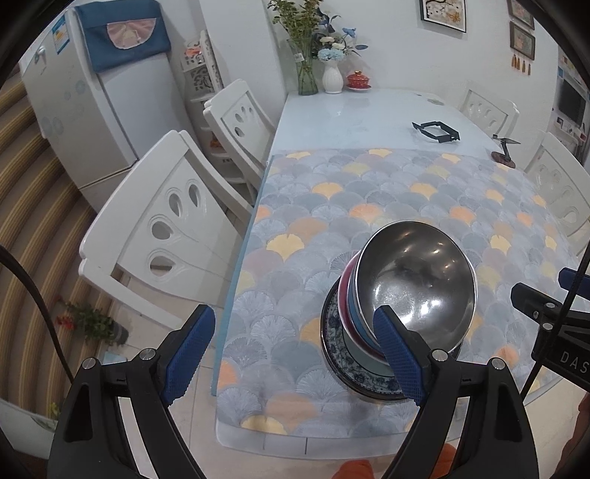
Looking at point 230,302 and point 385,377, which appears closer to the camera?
point 385,377

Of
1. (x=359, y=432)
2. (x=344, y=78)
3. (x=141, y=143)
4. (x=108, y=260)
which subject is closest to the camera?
(x=359, y=432)

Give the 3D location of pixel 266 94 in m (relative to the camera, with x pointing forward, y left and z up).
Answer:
(0.829, 0.118, 0.615)

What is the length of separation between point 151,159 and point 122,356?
4.224ft

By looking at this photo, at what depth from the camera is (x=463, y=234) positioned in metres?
0.311

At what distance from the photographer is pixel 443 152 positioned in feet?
1.599

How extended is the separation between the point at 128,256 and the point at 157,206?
10.8 cm

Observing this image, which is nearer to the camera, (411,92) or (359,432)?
(359,432)

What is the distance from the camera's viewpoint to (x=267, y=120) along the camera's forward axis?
0.825 meters

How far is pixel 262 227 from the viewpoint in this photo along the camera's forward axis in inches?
14.75

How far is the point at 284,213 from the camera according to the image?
1.279ft

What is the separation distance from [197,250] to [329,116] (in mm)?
594

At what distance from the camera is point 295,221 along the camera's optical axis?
0.376 m

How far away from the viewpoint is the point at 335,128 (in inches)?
24.13

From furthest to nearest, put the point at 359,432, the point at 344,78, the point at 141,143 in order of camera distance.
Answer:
1. the point at 344,78
2. the point at 141,143
3. the point at 359,432

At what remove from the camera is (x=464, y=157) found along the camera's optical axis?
443 millimetres

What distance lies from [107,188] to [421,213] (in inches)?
45.71

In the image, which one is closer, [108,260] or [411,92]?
[108,260]

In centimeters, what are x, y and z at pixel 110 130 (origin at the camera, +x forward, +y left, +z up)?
(55.2, 65.9, 40.0)

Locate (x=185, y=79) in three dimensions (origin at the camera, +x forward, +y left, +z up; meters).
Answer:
(0.862, 0.556, 0.823)

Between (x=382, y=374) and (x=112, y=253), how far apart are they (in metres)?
0.377

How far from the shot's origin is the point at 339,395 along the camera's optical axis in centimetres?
20.6

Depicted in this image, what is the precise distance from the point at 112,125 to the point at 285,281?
84.1 cm
